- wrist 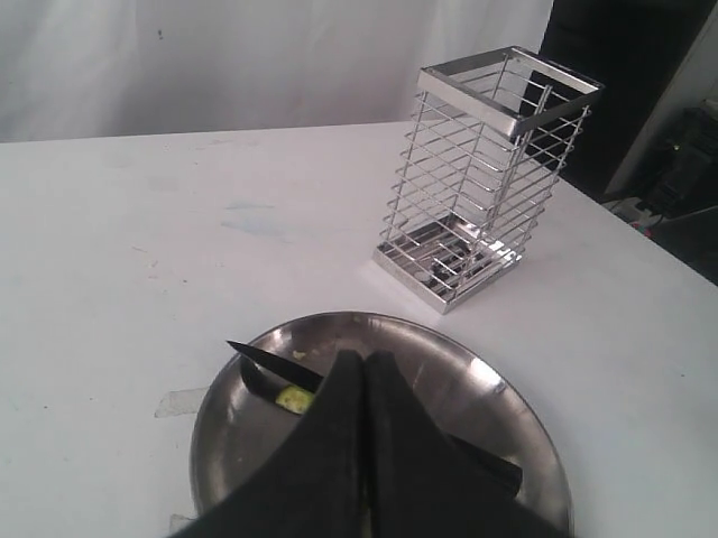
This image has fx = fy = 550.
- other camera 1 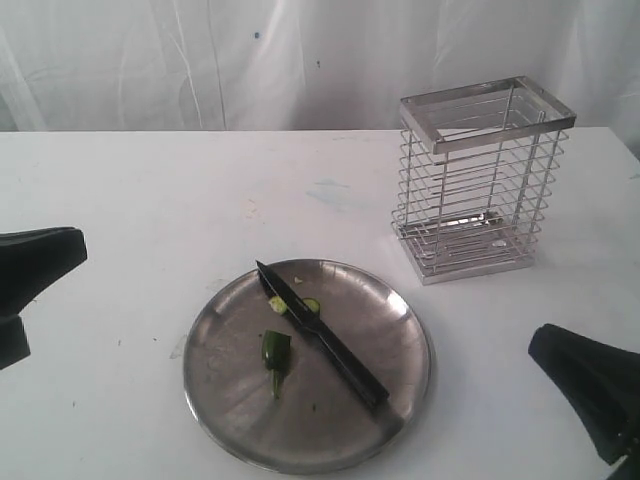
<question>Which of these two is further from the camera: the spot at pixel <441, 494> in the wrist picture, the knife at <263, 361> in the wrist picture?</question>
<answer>the knife at <263, 361> in the wrist picture</answer>
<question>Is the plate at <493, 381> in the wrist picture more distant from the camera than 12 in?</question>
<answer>yep</answer>
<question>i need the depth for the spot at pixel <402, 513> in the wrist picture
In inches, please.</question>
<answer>2.5 in</answer>
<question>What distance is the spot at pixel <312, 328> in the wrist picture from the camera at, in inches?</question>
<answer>18.2 in</answer>
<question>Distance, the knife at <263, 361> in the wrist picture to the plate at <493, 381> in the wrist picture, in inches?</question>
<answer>7.3 in</answer>
